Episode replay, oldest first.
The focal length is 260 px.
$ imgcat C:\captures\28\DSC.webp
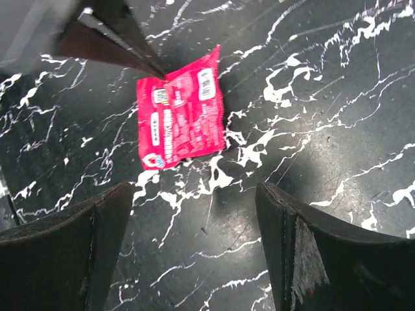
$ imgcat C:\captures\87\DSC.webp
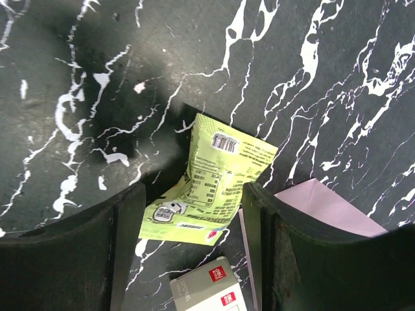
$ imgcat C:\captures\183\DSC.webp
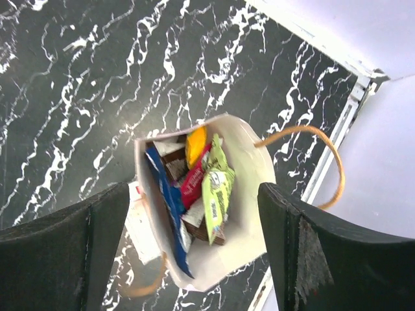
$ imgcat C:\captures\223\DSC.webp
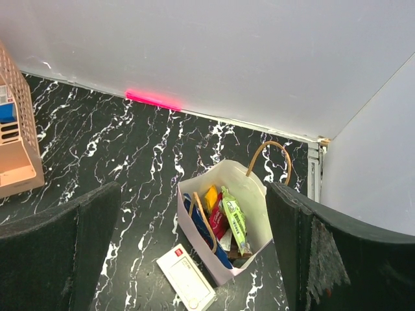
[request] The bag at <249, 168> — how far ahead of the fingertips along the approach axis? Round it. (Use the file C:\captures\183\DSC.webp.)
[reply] 9 cm
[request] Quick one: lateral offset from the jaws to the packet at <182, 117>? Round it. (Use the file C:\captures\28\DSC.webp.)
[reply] Left 1 cm
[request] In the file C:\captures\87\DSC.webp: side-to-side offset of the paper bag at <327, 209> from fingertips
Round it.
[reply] Right 10 cm
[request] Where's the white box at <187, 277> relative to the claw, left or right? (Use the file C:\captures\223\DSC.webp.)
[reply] Left
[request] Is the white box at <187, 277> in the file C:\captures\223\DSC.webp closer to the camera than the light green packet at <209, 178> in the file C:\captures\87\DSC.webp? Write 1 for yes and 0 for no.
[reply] 0
